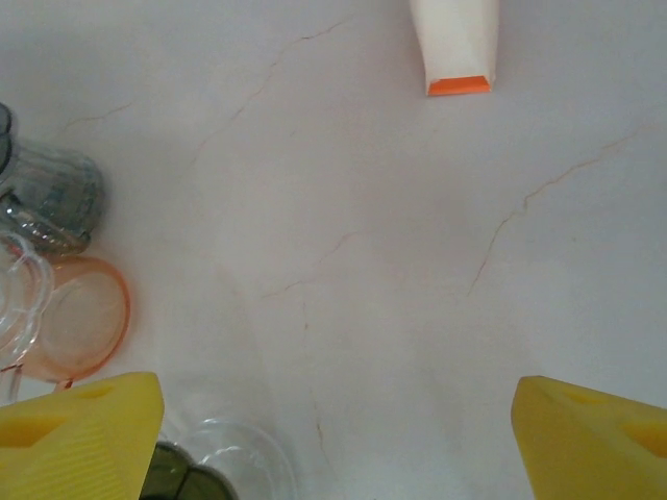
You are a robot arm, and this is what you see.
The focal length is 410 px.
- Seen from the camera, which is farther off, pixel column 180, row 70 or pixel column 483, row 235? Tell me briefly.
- The more distant is pixel column 180, row 70.
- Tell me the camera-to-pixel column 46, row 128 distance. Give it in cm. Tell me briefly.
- Depth: 42.6 cm.
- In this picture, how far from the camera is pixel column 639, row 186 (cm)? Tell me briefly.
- Pixel column 639, row 186 sits about 29.5 cm away.
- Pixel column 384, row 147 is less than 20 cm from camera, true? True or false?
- False
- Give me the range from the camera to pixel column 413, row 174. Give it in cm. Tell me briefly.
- Its depth is about 33.2 cm.
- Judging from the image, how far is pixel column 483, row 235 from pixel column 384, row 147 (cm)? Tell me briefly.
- roughly 10.9 cm
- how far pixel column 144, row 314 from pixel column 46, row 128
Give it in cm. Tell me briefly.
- I get 24.7 cm.
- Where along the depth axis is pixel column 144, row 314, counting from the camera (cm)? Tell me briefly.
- 34.0 cm, roughly.
